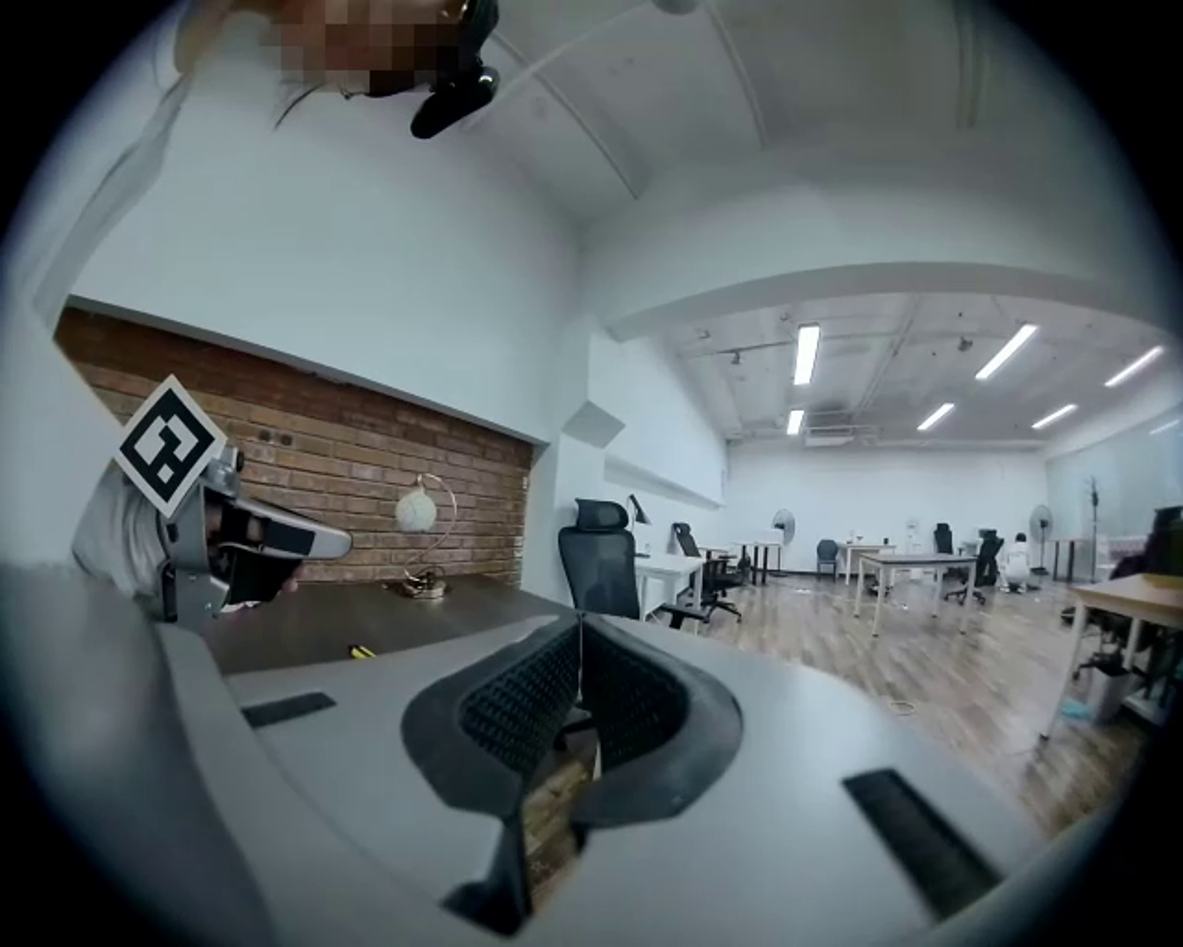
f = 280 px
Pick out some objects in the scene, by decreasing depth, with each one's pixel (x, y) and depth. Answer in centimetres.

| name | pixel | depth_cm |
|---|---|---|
| standing fan | [784, 520] | 491.7 |
| black office chair | [827, 550] | 443.0 |
| black office chair | [719, 578] | 274.7 |
| white desk | [673, 570] | 169.6 |
| black office chair | [597, 553] | 133.7 |
| white globe table lamp | [414, 511] | 79.7 |

